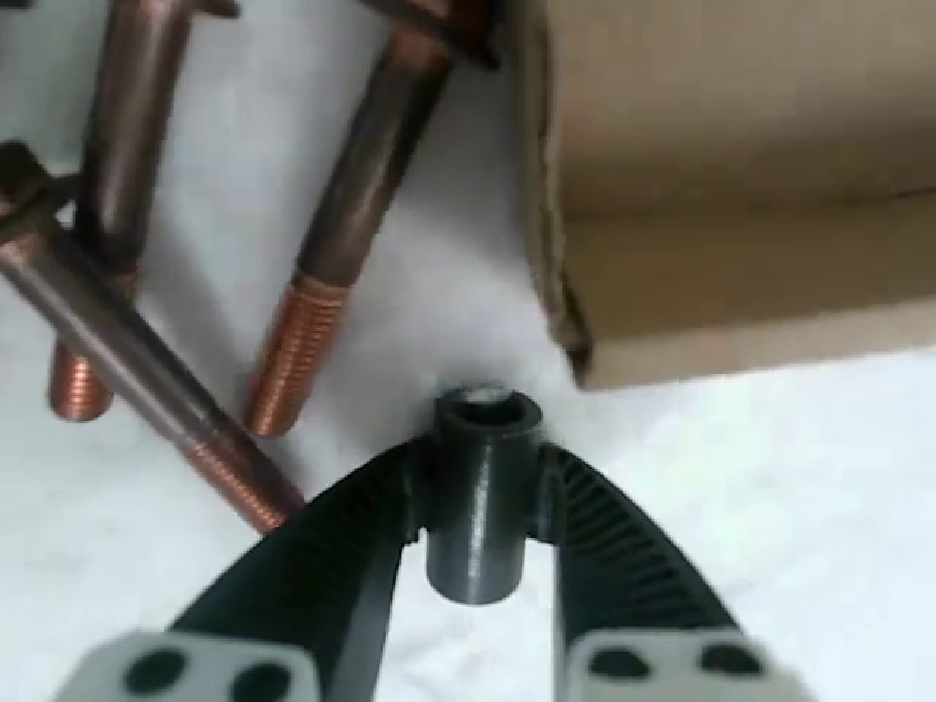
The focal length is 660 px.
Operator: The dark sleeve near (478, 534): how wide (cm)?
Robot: 1.8 centimetres
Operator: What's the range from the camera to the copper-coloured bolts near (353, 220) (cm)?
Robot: 9.9 centimetres
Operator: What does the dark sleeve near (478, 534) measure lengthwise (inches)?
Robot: 1.5 inches
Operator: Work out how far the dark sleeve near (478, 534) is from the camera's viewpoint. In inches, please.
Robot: 4.5 inches
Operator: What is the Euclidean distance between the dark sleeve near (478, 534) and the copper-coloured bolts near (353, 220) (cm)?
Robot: 5.7 centimetres
